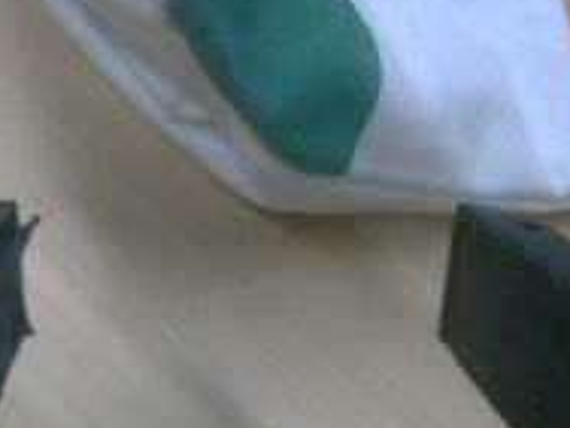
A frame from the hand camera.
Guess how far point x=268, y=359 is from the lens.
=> Approximately 15.5 cm.
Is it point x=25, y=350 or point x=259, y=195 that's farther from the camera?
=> Point x=259, y=195.
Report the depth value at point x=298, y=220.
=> Approximately 17.8 cm.
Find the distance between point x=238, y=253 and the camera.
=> Approximately 16.7 cm.
